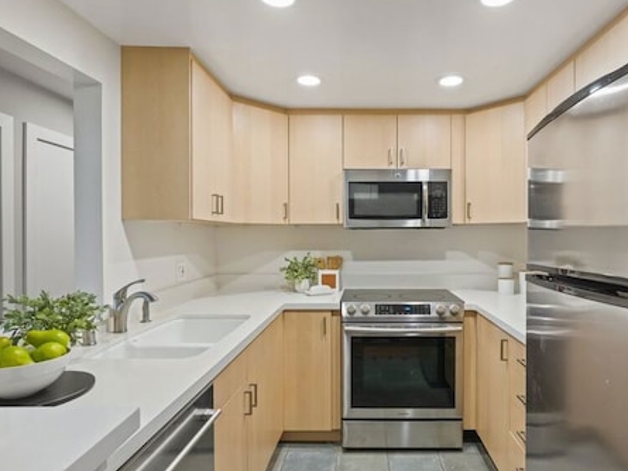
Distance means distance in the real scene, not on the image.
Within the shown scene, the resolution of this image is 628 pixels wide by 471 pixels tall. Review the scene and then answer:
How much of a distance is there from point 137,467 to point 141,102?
62.8 inches

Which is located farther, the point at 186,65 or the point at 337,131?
the point at 337,131

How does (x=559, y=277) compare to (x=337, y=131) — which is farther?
(x=337, y=131)

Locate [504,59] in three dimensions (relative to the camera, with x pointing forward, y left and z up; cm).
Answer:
(192, -96, 88)

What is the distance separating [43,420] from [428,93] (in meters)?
2.36

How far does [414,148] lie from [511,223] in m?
0.85

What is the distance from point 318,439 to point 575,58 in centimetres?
255

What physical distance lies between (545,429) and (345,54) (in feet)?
5.71

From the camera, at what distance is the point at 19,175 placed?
262 cm

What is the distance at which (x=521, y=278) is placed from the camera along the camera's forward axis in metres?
2.66

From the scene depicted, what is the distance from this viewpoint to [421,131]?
2707 millimetres

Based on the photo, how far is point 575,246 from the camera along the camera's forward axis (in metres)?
0.97

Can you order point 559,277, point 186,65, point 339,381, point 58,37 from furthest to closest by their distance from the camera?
point 339,381, point 186,65, point 58,37, point 559,277

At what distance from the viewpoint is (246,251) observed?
318 centimetres

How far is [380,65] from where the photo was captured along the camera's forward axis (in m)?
2.04

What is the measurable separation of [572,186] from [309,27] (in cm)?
124

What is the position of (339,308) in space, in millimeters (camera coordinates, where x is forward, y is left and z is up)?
(2476, -169, -444)

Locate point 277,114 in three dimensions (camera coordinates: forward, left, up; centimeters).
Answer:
(280, 23, 82)

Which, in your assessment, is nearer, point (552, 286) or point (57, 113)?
point (552, 286)

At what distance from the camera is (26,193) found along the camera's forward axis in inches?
105

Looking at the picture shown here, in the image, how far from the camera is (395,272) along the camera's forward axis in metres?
3.03

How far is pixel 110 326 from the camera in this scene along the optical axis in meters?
1.84

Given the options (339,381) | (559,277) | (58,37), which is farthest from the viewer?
(339,381)
